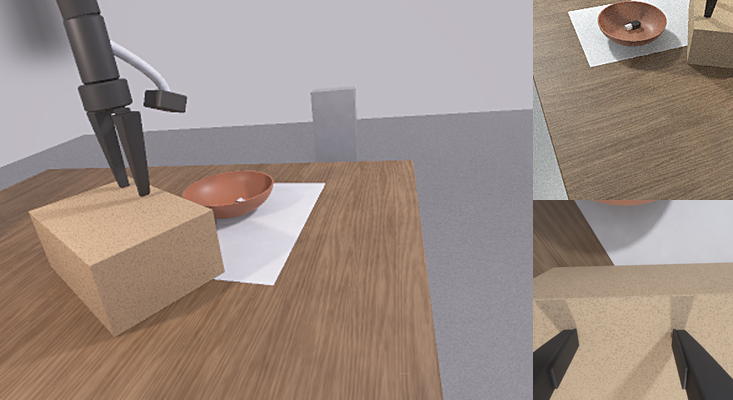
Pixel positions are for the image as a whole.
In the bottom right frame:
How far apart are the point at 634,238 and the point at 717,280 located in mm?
91

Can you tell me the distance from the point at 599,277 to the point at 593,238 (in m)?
0.054

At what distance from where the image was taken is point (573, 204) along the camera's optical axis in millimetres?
167

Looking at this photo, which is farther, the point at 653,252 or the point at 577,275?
the point at 653,252

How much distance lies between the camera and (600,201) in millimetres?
128

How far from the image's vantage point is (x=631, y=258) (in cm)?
18.4

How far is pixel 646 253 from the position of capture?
182 millimetres

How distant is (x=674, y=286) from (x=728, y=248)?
3.99 inches

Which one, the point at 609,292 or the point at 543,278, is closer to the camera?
the point at 609,292

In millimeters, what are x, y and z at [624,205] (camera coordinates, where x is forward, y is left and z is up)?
(166, 7, 87)

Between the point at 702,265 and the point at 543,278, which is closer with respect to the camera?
the point at 543,278

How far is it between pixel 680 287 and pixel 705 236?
89 mm

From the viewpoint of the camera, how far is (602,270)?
168 mm

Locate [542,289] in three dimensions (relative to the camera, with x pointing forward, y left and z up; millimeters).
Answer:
(124, 61, 7)

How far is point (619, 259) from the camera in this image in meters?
0.185

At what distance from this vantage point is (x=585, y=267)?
182 mm

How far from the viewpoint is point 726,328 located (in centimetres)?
11.3
